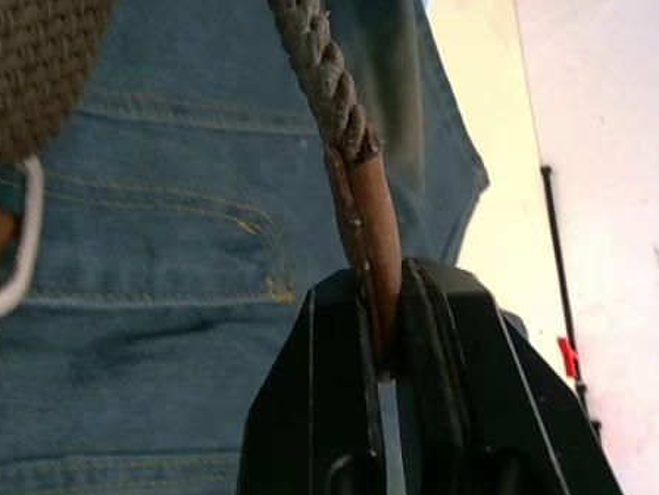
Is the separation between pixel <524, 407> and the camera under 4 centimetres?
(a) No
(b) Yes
a
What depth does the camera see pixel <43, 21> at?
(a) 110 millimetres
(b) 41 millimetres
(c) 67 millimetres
a
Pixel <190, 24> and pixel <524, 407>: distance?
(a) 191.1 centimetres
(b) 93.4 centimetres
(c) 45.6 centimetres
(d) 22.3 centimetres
d
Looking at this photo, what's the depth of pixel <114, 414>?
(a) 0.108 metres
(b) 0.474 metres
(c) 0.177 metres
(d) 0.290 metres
c
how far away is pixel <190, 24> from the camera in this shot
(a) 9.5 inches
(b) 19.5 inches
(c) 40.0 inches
a
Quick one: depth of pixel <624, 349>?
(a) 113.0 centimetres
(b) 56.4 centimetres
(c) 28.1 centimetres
b
